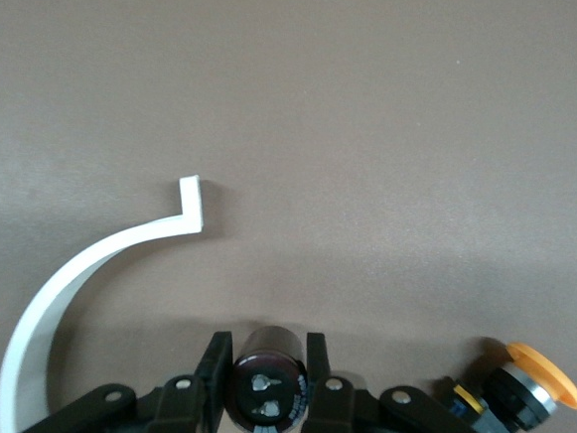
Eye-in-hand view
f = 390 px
Depth comparison of the capacitor at (266, 384) and the white curved strip at (72, 279): the farther is the white curved strip.
Depth comparison of pixel (332, 415) and pixel (152, 107): the farther is pixel (152, 107).
Depth comparison of pixel (539, 78) and the orange-capped push-button at (527, 384): the farther is pixel (539, 78).
